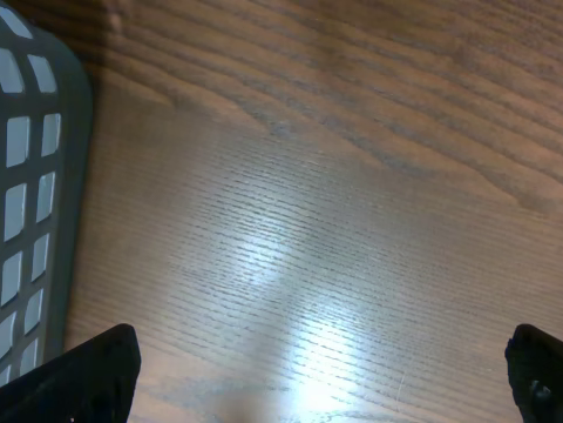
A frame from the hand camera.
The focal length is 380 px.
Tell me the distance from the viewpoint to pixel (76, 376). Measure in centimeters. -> 8.1 cm.
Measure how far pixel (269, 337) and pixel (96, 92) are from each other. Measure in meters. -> 0.200 m.
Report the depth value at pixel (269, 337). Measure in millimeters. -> 282 mm.
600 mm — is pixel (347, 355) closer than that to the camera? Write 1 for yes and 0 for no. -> 1
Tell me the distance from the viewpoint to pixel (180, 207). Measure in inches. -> 10.3 in.
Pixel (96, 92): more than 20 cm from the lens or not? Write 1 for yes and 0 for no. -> 1
